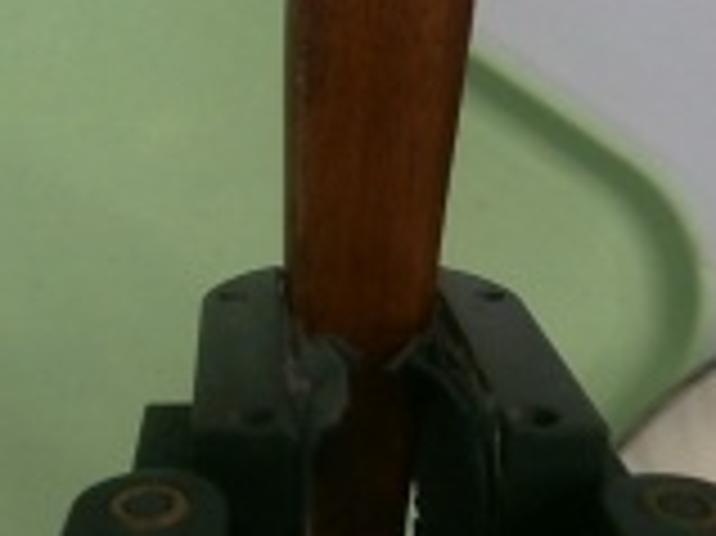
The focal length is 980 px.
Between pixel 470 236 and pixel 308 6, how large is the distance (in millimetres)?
140

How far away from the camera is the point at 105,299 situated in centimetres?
21.4

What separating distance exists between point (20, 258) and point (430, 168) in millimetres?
152

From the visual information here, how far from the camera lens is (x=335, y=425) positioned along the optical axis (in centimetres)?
9.1

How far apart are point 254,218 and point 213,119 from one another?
0.080ft

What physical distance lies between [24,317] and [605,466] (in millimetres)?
165

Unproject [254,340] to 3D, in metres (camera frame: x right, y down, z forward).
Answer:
(-0.010, 0.007, 0.089)

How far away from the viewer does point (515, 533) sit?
7.6 cm

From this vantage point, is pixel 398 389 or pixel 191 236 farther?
pixel 191 236

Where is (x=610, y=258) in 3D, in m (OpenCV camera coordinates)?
(0.054, -0.002, 0.218)

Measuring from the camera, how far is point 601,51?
22.7 cm

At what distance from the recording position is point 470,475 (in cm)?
8.0

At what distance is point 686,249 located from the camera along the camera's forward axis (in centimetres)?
21.0

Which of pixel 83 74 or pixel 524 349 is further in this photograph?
pixel 83 74

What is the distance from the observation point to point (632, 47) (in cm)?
22.7

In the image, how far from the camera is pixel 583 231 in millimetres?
218

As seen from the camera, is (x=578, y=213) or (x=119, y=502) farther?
(x=578, y=213)
